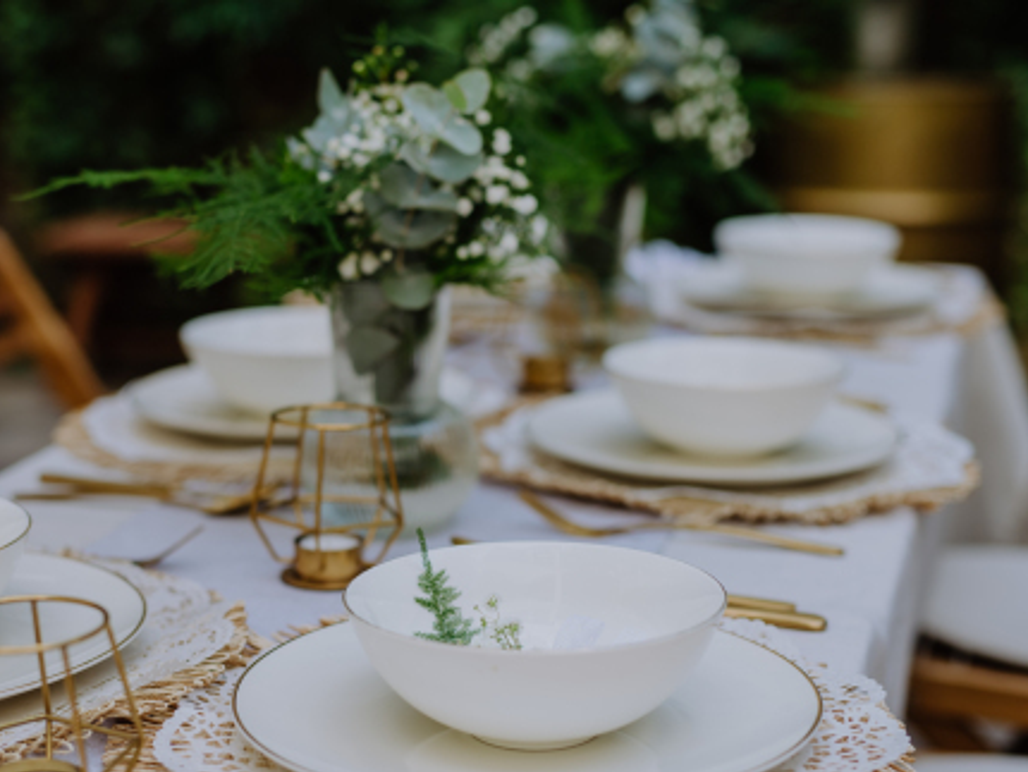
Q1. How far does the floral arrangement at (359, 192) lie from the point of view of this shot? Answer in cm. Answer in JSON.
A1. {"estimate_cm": 137}

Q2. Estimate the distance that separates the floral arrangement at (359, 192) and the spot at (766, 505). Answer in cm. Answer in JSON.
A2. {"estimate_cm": 37}

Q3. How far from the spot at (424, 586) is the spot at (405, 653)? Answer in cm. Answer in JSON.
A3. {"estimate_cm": 8}

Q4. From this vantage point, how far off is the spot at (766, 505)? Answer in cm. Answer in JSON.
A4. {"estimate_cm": 150}

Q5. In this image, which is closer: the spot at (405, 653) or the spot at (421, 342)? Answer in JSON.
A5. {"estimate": "spot at (405, 653)"}

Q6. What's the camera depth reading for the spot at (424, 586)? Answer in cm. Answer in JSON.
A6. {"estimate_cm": 109}

